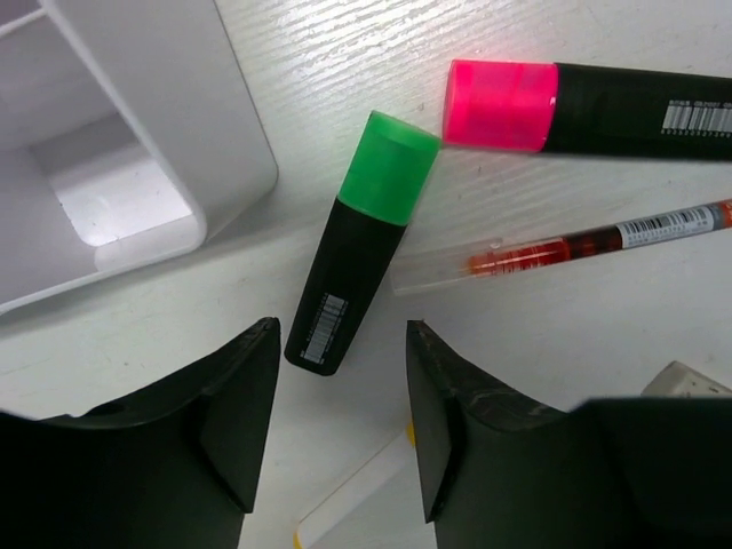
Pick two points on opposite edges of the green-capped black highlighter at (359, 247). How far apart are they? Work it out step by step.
Real size: about 2.6 cm
Endpoints: (324, 233), (390, 260)
Size in pixels = sqrt((390 - 324)^2 + (260 - 233)^2) = 71 px
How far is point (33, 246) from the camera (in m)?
0.161
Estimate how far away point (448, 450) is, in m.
0.078
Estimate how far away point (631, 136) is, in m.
0.141
